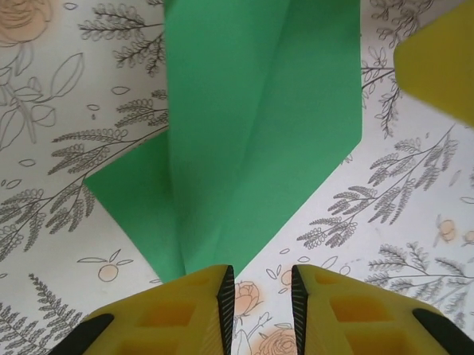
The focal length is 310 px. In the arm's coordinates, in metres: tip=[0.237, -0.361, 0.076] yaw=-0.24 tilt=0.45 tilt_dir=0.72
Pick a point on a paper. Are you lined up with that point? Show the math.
Paper: pixel (263, 116)
Going straight down, the gripper lands at: (229, 225)
Error right in the image ≈ 0.017 m
Error up in the image ≈ 0.052 m
Image right, in the arm's axes = (cos(yaw), sin(yaw)) = (cos(-0.24), sin(-0.24)) = (0.971, -0.238)
Image up, in the arm's axes = (-sin(yaw), cos(yaw)) = (0.238, 0.971)
Move = error right * image right + error up * image up = 0.017 * (0.971, -0.238) + 0.052 * (0.238, 0.971) = (0.029, 0.046) m
Target = tip + move = (0.237, -0.361) + (0.029, 0.046) = (0.266, -0.315) m
Distance to move = sqrt(0.029^2 + 0.046^2) = 0.054 m
Lined up (within 0.02 m)? 0.054 >= 0.02, so no
